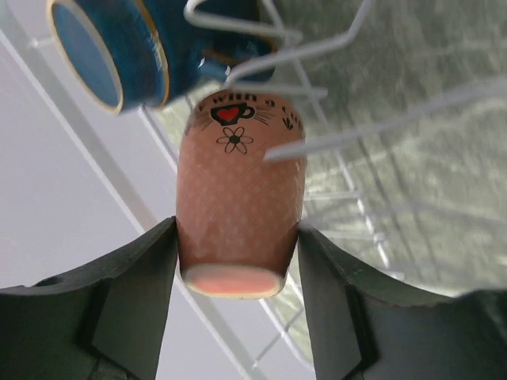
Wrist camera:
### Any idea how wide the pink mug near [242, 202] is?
5.5cm

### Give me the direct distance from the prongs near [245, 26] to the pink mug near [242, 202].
9.0cm

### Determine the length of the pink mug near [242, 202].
8.9cm

